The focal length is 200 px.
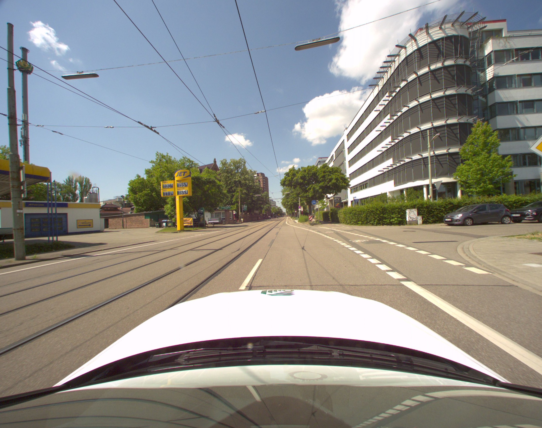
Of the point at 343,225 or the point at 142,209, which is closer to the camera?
the point at 343,225

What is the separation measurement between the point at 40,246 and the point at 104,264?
859cm

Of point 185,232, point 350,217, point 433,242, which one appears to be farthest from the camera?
point 185,232

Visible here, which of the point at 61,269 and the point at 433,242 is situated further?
the point at 433,242

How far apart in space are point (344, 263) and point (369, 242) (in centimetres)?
457

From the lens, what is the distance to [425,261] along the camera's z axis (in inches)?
230

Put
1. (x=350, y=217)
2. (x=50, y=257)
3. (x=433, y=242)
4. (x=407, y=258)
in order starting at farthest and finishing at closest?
(x=350, y=217) > (x=50, y=257) > (x=433, y=242) > (x=407, y=258)

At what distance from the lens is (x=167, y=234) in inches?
947

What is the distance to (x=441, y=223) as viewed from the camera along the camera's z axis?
16.6 m

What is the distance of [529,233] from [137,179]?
55.2 meters

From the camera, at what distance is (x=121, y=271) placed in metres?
6.46

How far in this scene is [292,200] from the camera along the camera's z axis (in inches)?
2598

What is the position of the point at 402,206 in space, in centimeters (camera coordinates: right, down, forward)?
(1110, -56, 1770)

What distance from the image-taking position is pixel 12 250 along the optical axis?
35.4 feet

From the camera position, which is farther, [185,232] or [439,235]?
[185,232]

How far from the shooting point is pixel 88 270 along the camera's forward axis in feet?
22.5

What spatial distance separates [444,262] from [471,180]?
779 inches

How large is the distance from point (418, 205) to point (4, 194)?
38195 mm

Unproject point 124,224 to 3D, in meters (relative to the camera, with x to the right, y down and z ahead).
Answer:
(-33.39, 2.50, 45.16)

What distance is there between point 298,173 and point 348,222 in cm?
1233

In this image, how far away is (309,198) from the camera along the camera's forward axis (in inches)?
1091

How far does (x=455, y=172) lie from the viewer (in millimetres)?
20437

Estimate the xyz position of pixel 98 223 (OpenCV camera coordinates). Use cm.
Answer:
(-2729, 165, 3145)
